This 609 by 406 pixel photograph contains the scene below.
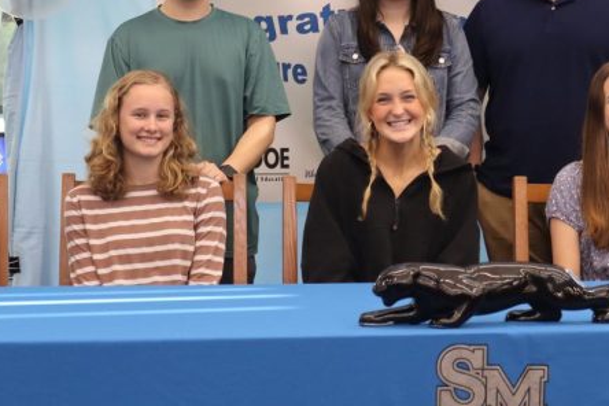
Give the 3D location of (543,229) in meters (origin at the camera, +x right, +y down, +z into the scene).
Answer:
(0.57, 0.06, 2.80)

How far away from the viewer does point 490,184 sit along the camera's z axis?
10.2 ft

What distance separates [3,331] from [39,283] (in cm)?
232

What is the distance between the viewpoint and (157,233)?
2509mm

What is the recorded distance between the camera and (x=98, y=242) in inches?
98.3

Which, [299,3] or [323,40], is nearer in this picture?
[323,40]

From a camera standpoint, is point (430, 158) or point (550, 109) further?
point (550, 109)

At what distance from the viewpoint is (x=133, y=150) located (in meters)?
2.57

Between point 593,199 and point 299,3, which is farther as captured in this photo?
point 299,3

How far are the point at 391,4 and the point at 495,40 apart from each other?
0.96 feet

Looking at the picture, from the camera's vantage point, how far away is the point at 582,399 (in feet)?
4.58

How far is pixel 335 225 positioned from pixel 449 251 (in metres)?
0.24

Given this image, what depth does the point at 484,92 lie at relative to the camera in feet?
10.8

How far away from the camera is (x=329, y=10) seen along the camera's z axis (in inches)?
147

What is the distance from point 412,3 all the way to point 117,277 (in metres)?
1.16

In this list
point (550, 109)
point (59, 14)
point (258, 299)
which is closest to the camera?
point (258, 299)

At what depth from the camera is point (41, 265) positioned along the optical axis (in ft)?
12.2

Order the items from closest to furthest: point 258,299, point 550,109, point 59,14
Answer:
point 258,299, point 550,109, point 59,14

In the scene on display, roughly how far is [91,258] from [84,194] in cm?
16

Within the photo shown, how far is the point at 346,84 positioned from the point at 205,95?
372 millimetres

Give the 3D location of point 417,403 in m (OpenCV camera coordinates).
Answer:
(0.13, 0.23, 1.38)

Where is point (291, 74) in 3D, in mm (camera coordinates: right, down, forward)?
(-41, -404, 3728)

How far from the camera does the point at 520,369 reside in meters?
1.40
